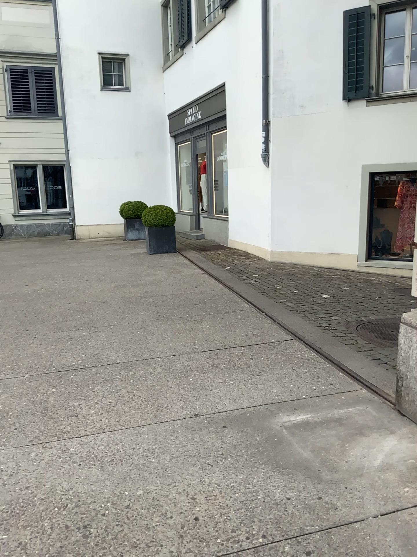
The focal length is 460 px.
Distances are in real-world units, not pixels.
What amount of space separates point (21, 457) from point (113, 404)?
0.70 meters

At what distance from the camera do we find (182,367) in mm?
3719

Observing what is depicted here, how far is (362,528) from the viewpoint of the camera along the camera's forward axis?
191 cm

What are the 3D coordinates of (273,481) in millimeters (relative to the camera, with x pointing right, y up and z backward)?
(321, -1012, -2248)

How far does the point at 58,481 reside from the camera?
2336 mm

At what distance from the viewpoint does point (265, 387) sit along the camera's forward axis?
10.8 ft

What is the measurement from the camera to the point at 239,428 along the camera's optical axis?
2.76 meters

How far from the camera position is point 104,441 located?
106 inches

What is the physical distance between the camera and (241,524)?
1978mm

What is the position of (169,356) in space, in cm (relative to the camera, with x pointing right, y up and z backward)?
(-33, -72, -396)

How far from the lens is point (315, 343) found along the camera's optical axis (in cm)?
404

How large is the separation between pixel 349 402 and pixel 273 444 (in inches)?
27.5

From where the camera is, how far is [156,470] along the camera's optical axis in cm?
239

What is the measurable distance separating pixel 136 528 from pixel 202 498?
1.07ft

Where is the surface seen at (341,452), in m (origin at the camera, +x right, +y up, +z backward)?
(0.71, -0.95, -2.45)

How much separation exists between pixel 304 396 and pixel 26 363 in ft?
7.76
